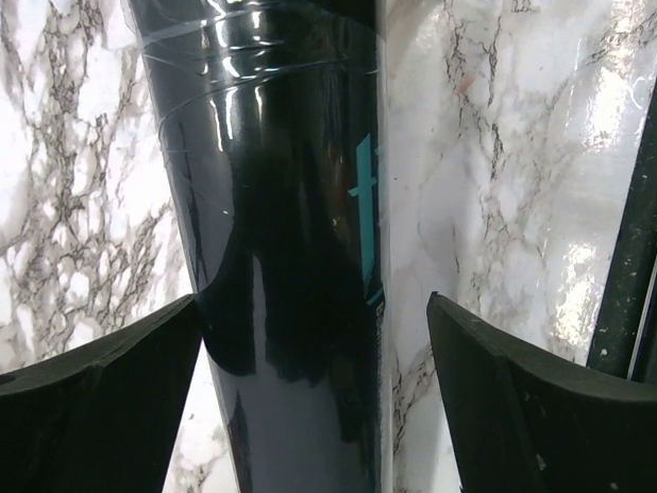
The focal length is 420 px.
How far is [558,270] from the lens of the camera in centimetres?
22.2

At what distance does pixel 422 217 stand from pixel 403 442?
13.9 cm

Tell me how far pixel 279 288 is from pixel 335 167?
35 mm

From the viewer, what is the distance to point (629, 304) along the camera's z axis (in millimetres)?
215

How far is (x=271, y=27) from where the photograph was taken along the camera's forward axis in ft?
0.302

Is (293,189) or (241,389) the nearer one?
(293,189)

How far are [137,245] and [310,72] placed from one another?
0.261 m

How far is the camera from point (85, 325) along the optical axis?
33.5 centimetres

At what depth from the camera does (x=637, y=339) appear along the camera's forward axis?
21.7 centimetres

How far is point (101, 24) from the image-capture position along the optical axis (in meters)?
0.316

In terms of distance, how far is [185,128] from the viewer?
10.4cm

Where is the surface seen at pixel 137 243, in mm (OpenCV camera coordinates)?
(-144, -2, 314)

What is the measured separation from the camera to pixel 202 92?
9.8 centimetres

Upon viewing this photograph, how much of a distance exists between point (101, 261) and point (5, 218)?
0.369 ft

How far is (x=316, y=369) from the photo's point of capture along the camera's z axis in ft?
0.394

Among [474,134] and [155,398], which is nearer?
[155,398]

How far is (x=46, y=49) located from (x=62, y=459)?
0.372 meters

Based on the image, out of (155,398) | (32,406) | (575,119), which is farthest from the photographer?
(575,119)

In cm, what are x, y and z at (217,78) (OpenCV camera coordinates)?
(-2.5, -3.9, 9.6)

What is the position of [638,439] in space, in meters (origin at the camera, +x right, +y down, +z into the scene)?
(0.038, 0.023, 0.049)

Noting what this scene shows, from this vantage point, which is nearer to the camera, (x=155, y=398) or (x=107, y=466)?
(x=107, y=466)

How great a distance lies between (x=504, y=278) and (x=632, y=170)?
83mm

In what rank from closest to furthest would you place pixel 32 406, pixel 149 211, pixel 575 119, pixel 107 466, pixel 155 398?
pixel 32 406
pixel 107 466
pixel 155 398
pixel 575 119
pixel 149 211
